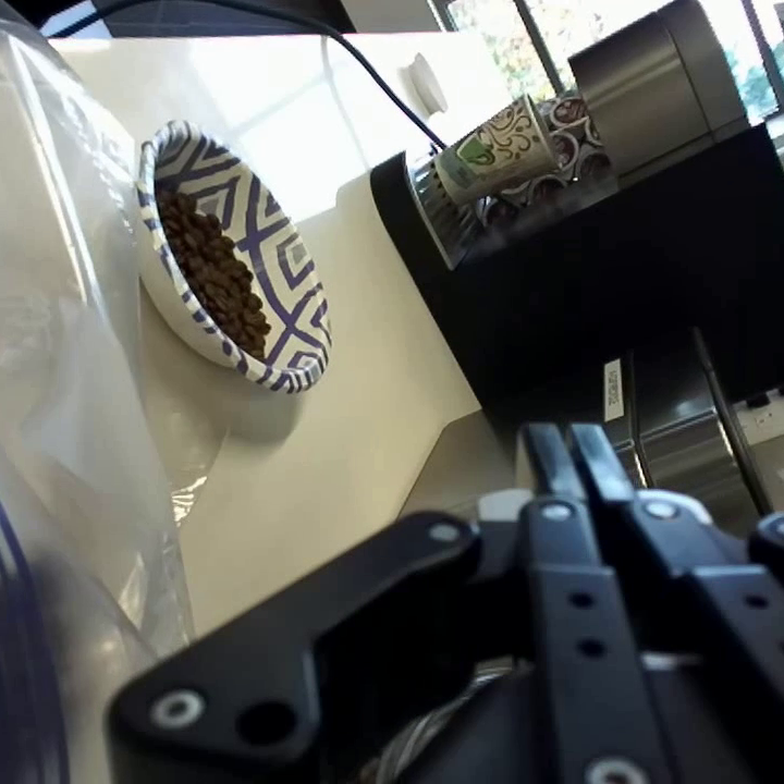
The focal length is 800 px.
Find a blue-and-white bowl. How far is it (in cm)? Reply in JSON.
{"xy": [192, 164], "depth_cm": 42.7}
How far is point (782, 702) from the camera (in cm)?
7.9
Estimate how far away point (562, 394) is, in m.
0.59
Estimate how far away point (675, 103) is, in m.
0.74
